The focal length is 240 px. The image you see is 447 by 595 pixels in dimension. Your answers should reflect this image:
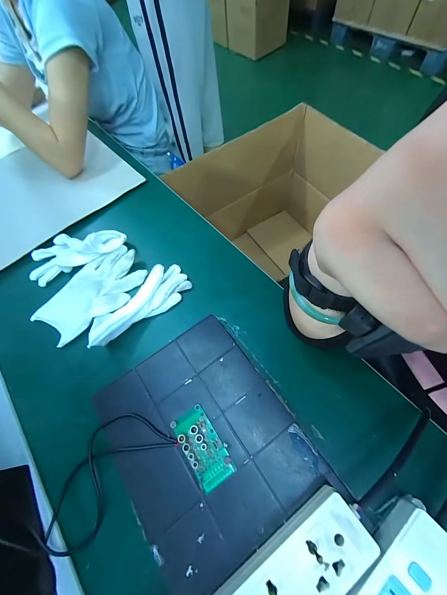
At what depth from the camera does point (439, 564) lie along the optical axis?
0.21 meters

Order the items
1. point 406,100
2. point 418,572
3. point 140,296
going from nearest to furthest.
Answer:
point 418,572, point 140,296, point 406,100

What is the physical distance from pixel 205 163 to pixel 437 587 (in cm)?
76.2

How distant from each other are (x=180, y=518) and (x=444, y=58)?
262.5 centimetres

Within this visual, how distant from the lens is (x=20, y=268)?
432 mm

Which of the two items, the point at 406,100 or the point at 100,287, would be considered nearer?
the point at 100,287

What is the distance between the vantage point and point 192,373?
0.31 meters

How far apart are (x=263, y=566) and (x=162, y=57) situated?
4.313 feet

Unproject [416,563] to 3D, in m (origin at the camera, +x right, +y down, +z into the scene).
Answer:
(0.174, 0.240, 0.216)

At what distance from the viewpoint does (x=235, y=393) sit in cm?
29.4

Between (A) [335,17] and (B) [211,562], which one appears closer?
(B) [211,562]

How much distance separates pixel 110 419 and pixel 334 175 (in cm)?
83.6

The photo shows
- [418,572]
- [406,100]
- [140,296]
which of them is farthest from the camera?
[406,100]

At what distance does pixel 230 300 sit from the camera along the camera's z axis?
0.37m

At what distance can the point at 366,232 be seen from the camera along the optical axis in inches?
2.57

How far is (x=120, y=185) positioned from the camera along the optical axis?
19.77 inches

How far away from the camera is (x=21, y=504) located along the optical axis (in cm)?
25.4

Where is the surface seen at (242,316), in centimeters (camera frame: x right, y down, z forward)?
(2.8, 2.9, 36.0)

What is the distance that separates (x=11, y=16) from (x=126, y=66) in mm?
231

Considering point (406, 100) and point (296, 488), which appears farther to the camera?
point (406, 100)

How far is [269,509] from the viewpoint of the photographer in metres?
0.25

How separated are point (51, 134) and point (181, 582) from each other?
2.289 ft

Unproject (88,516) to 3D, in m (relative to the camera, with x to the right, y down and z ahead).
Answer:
(-0.150, 0.244, 0.267)
